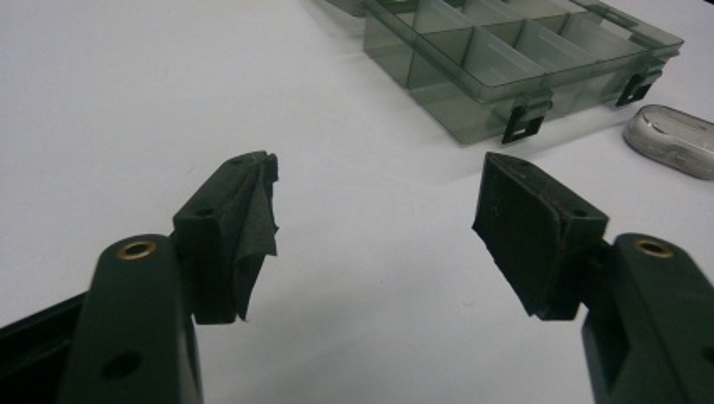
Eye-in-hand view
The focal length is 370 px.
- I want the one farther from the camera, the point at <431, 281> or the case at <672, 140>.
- the case at <672, 140>
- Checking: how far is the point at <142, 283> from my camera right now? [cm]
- 6.2 centimeters
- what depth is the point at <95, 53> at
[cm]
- 24.1 centimeters
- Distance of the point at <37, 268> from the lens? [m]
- 0.141 meters
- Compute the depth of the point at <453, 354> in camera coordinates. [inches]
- 5.4 inches
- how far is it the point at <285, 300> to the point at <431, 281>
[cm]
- 6.2 centimeters
